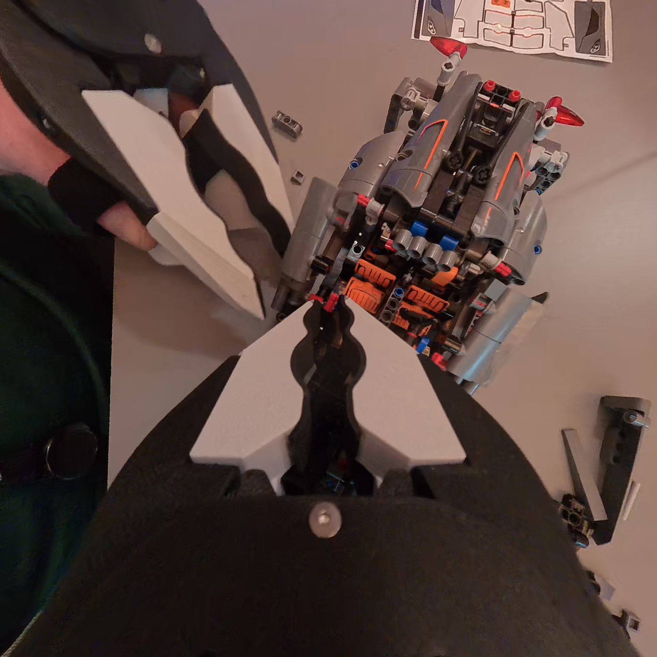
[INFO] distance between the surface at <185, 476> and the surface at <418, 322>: 0.124 m
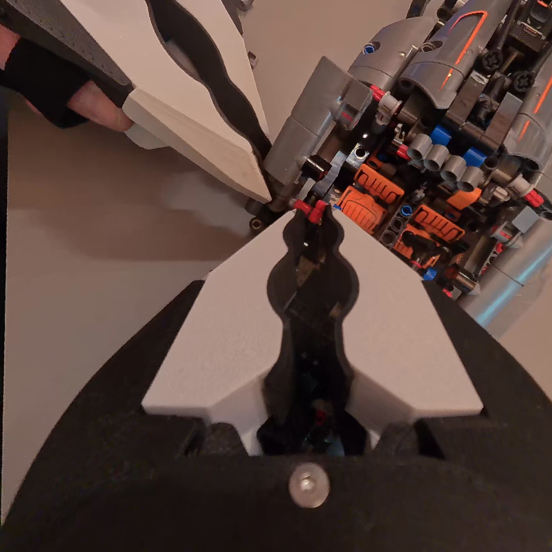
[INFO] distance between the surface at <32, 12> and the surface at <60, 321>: 0.135 m
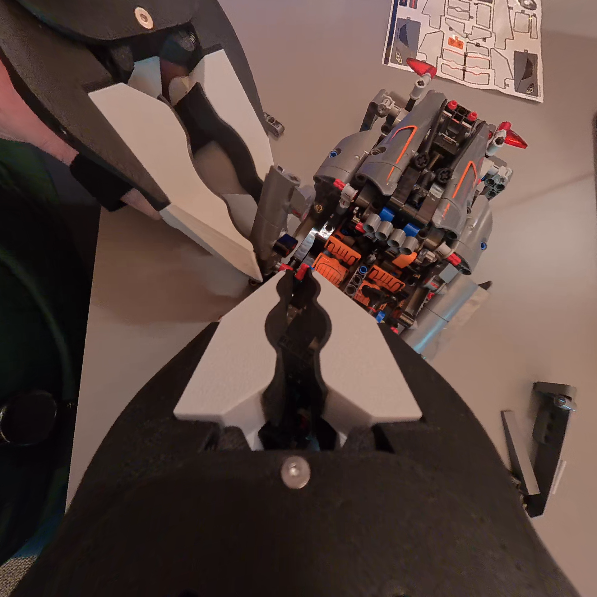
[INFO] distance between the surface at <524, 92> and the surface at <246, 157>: 0.297 m
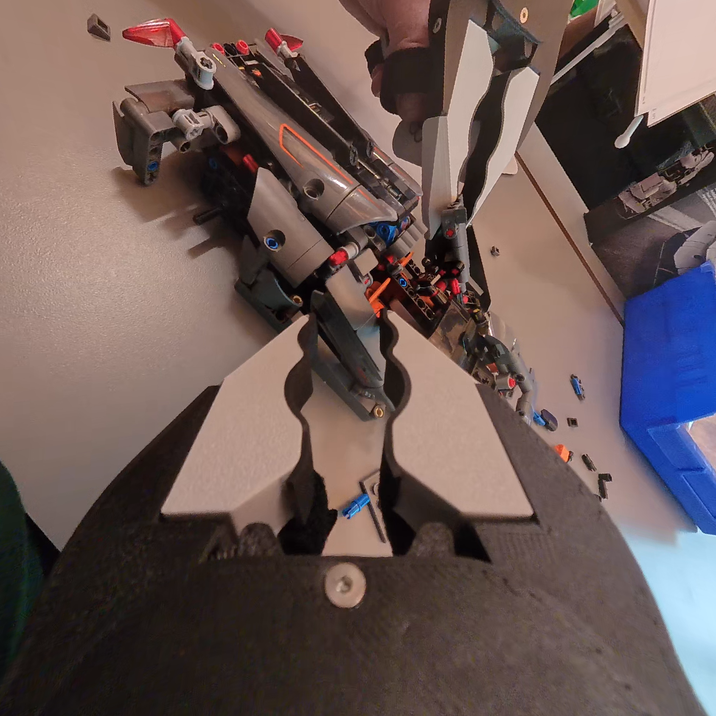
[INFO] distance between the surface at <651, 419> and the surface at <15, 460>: 0.481 m
